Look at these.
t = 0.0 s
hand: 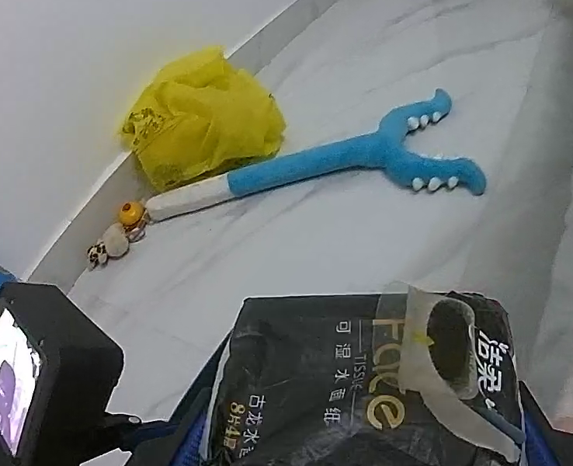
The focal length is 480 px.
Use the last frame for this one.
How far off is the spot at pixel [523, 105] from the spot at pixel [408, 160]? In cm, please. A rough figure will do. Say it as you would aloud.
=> thirty-two centimetres
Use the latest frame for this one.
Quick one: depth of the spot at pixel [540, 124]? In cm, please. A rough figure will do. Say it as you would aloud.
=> eighty-two centimetres
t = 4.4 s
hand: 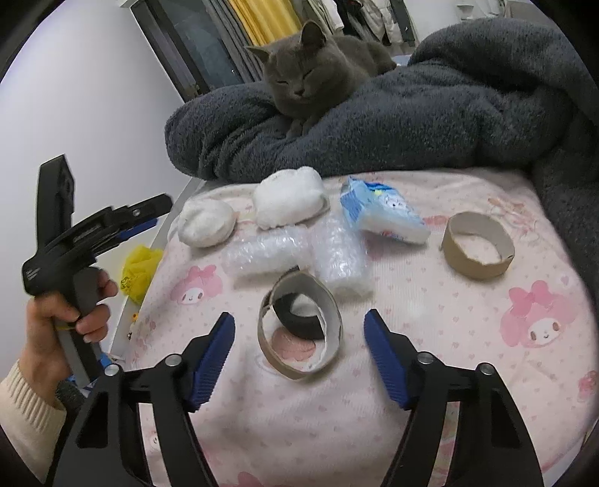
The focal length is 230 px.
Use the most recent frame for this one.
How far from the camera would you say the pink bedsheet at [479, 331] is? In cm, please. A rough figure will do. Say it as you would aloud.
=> ten centimetres
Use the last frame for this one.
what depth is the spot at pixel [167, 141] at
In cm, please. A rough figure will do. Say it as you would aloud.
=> thirty-one centimetres
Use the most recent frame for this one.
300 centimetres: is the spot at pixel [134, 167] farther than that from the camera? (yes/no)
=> no
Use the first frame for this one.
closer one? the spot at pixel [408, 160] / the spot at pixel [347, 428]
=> the spot at pixel [347, 428]
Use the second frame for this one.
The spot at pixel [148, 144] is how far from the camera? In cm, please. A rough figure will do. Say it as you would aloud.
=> one hundred twenty-nine centimetres
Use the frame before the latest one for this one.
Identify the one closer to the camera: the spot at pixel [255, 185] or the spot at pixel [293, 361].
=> the spot at pixel [293, 361]
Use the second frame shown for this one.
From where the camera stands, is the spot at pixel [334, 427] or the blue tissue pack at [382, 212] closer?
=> the spot at pixel [334, 427]
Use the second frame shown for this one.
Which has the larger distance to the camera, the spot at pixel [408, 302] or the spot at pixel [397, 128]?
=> the spot at pixel [397, 128]
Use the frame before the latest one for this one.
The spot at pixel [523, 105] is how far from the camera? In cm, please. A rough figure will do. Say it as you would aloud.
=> eighty-seven centimetres
